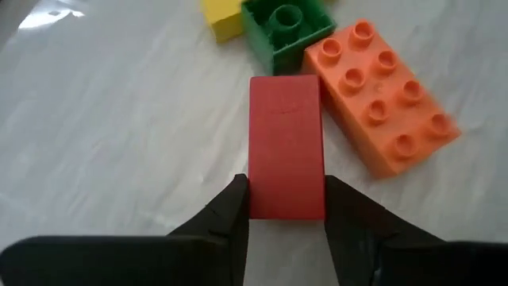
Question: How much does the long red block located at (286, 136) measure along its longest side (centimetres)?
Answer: ~5.9 cm.

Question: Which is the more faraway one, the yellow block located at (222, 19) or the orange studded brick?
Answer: The yellow block.

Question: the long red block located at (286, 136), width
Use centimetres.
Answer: ~2.9 cm.

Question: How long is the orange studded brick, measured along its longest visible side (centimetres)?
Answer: ~6.3 cm.

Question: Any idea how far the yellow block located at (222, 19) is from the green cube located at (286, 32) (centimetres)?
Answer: ~3.3 cm.

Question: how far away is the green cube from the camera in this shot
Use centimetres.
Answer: ~11.3 cm.

